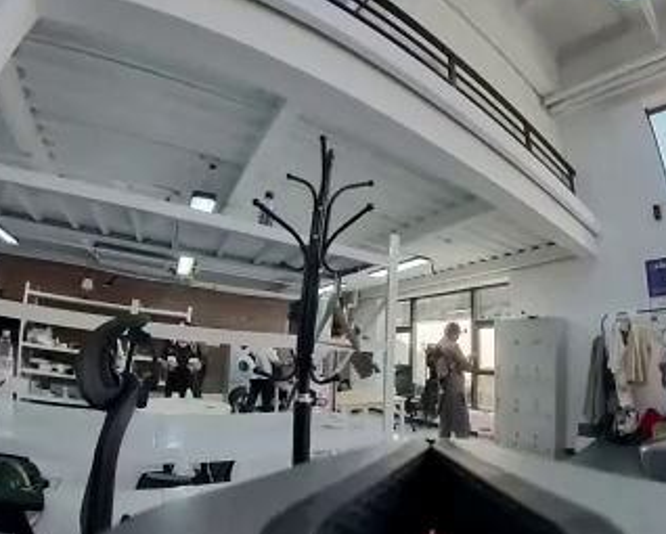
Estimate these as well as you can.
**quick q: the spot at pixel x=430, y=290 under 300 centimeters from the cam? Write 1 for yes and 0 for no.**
0

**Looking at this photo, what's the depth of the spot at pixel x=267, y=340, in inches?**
47.1 inches

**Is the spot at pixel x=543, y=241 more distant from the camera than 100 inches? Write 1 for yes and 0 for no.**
1

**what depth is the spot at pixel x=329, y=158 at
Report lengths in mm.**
979 millimeters

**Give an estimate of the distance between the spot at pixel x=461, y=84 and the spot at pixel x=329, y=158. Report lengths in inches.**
93.5 inches

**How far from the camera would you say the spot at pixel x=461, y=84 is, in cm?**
254.5 centimeters

